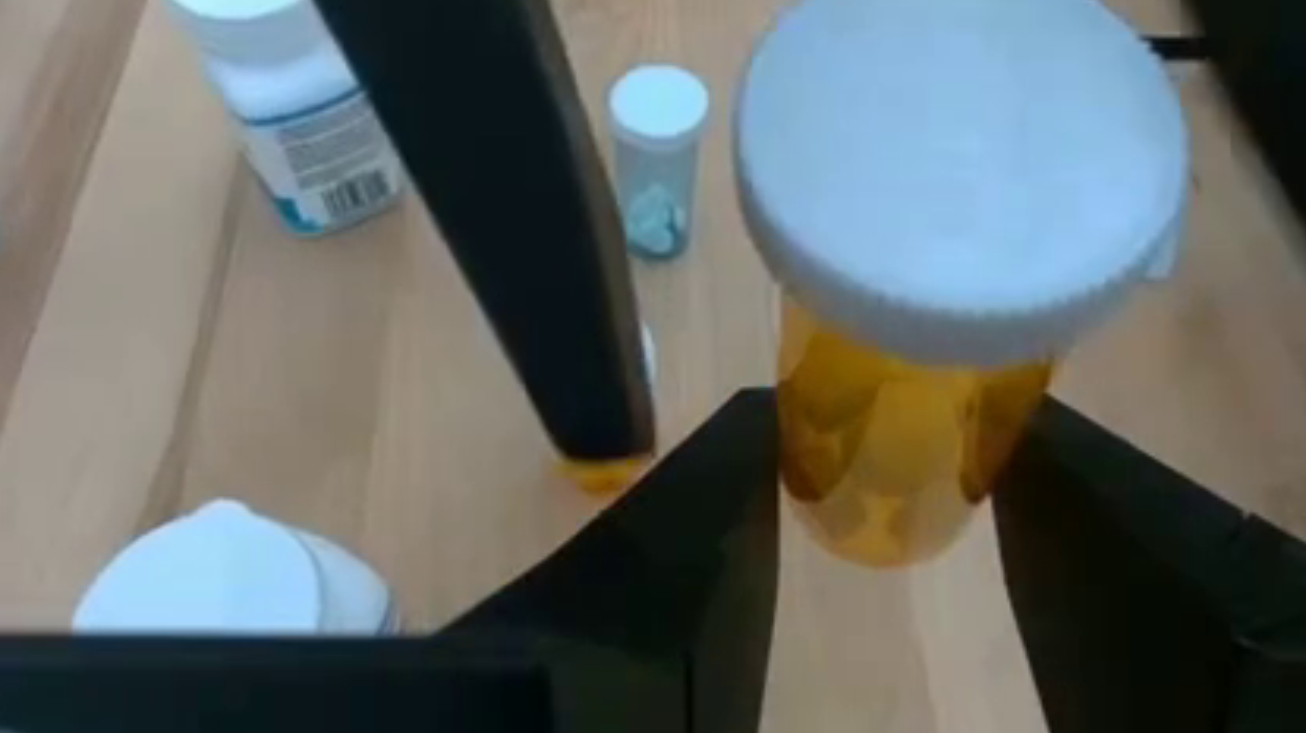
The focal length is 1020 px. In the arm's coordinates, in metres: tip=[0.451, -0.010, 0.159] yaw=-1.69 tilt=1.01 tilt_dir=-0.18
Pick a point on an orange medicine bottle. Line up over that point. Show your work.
Orange medicine bottle: pixel (911, 419)
Going straight down, the gripper lands at: (881, 424)
Offset right in the image ≈ -0.003 m
Offset up in the image ≈ -0.014 m
Image right, in the arm's axes = (cos(yaw), sin(yaw)) = (cos(-1.69), sin(-1.69)) = (-0.119, -0.993)
Image up, in the arm's axes = (-sin(yaw), cos(yaw)) = (0.993, -0.119)
Move = offset right * image right + offset up * image up = -0.003 * (-0.119, -0.993) + (-0.014) * (0.993, -0.119) = (-0.014, 0.005) m
New position = tip + move = (0.451, -0.010) + (-0.014, 0.005) = (0.437, -0.005) m
Length of the move = sqrt((-0.014)^2 + 0.005^2) = 0.015 m
Lined up before the move (within 0.02 m)? 0.015 < 0.02, so yes
